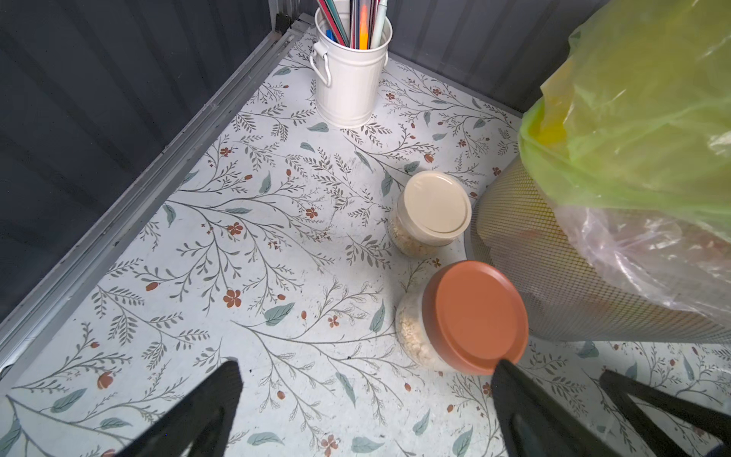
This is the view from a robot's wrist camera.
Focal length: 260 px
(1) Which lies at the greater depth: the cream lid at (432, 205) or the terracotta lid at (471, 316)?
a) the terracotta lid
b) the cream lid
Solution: b
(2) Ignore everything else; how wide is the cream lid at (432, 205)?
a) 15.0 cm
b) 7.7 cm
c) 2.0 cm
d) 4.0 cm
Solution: b
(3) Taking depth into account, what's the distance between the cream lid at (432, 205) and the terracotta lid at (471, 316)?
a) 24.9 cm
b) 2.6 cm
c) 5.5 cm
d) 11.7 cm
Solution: d
